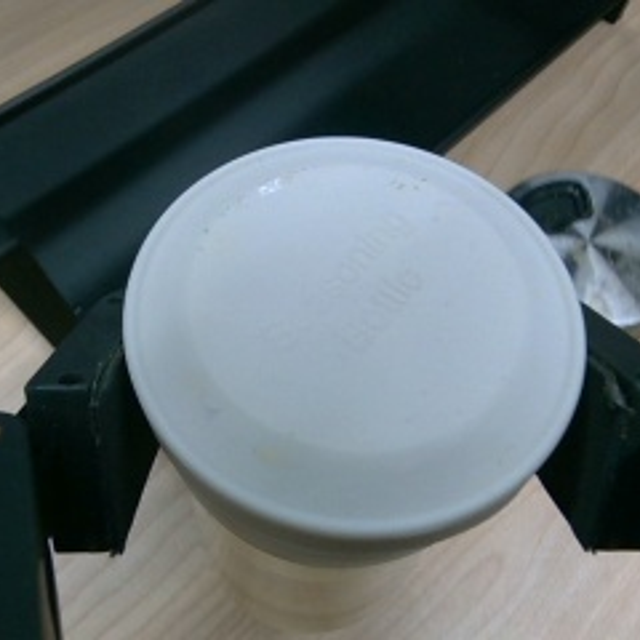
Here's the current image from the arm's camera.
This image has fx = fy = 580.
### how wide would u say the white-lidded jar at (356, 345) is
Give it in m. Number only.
0.063

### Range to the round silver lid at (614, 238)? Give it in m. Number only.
0.172

